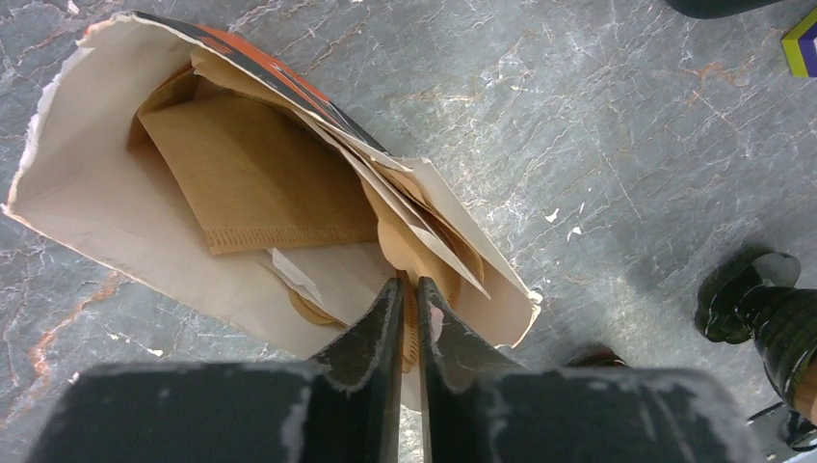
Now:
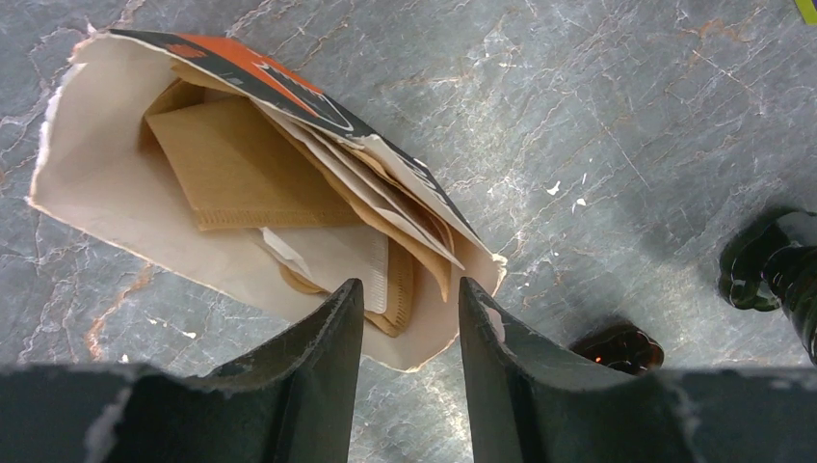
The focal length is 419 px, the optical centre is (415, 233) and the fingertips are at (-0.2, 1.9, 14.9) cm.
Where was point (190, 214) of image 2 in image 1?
[195, 231]
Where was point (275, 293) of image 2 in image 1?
[288, 325]
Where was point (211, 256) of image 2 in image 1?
[218, 280]
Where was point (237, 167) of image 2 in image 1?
[245, 177]
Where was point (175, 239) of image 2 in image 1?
[179, 260]
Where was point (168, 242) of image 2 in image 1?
[170, 263]
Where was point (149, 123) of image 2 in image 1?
[142, 122]
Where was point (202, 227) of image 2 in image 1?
[215, 250]
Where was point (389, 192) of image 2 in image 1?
[421, 215]
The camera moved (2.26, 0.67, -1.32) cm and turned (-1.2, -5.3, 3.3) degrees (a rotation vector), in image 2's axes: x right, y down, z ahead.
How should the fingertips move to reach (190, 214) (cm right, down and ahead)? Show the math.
In image 1: (195, 231)
Lens distortion: small
With the camera's turn undone = (195, 231) rotated by (1.2, 5.3, -3.3) degrees = (242, 234)
Parallax in x = 242 - 190 = 52 px
Pixels from centre = 242 - 415 = -173 px
Depth = (focal length * move right - pixels from centre * move ahead) / parallax = (419 * 2.26 - (-173) * (-1.32)) / 52 = (946.94 - 228.36) / 52 = 718.58 / 52 = 13.8 cm
Right of the camera = (x - centre x) * depth / focal length = (190 - 415) * 13.8 / 419 = -7.4 cm
Down from the camera = (y - centre y) * depth / focal length = (214 - 233) * 13.8 / 419 = -0.6 cm
From the fingertips = (right, down, depth) - fingertips = (-7.4, -0.6, 13.8) - (-0.2, 1.9, 14.9) = (-7.2, -2.5, -1.1) cm
Would the fingertips close on that exact spot? no
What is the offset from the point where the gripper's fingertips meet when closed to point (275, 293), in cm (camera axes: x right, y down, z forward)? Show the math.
In image 1: (288, 325)
Lens distortion: small
With the camera's turn undone = (288, 325) rotated by (1.2, 5.3, -3.3) degrees = (335, 320)
Parallax in x = 335 - 275 = 60 px
Pixels from centre = 335 - 415 = -80 px
Depth = (focal length * move right - pixels from centre * move ahead) / parallax = (419 * 2.26 - (-80) * (-1.32)) / 60 = (946.94 - 105.6) / 60 = 841.34 / 60 = 14.0 cm
Right of the camera = (x - centre x) * depth / focal length = (275 - 415) * 14.0 / 419 = -4.7 cm
Down from the camera = (y - centre y) * depth / focal length = (293 - 233) * 14.0 / 419 = 2.0 cm
From the fingertips = (right, down, depth) - fingertips = (-4.7, 2.0, 14.0) - (-0.2, 1.9, 14.9) = (-4.5, 0.1, -0.9) cm
Would the fingertips close on that exact spot? maybe
